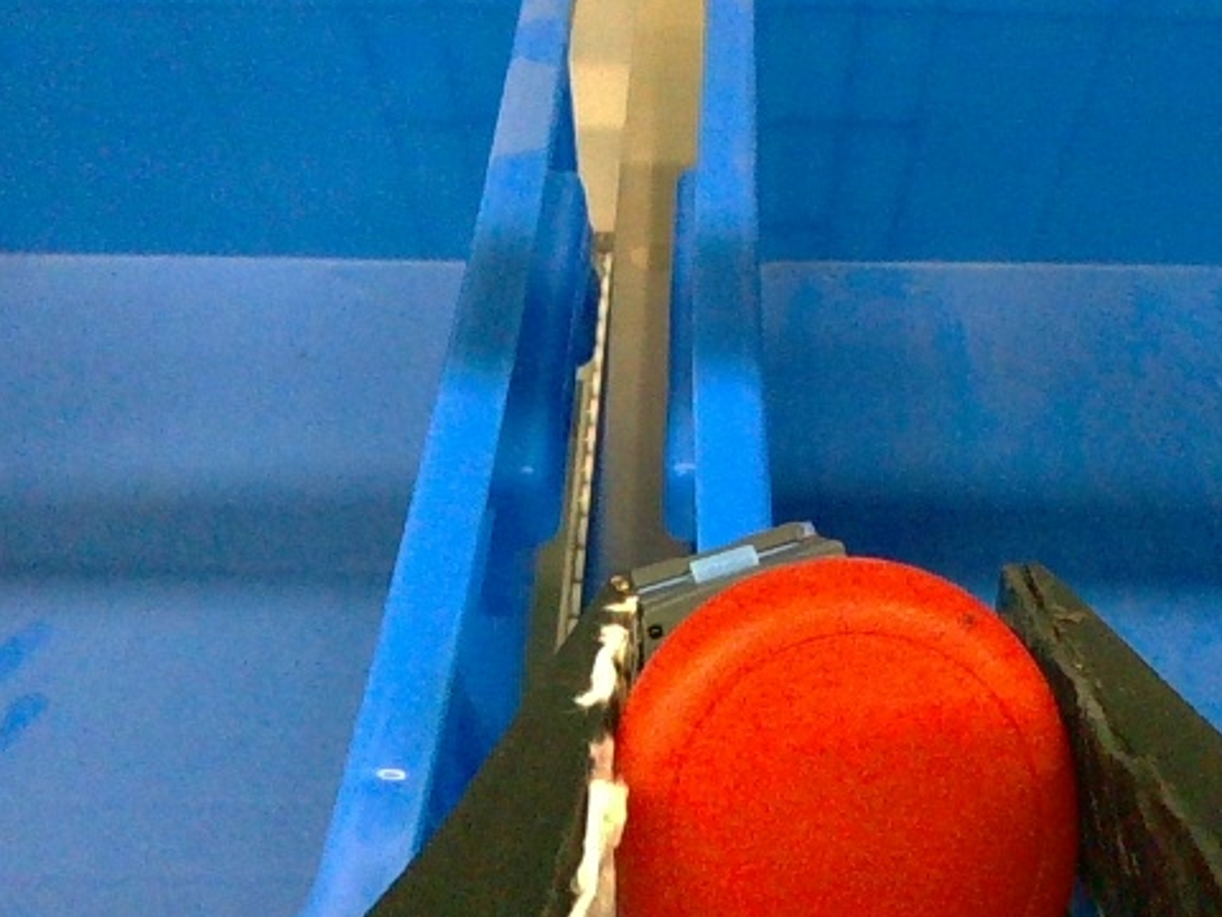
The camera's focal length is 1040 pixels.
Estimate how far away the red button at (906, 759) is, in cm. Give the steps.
Real size ≈ 3.5 cm
Edge pixels: (617, 759), (1070, 759)
Size in pixels = 1070 - 617 = 453 px
Distance from the camera = focal length * real size / size in pixels = 1040 * 3.5 / 453 = 8.0 cm
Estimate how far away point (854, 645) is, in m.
0.078
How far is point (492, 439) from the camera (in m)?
0.215
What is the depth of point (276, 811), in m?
0.321
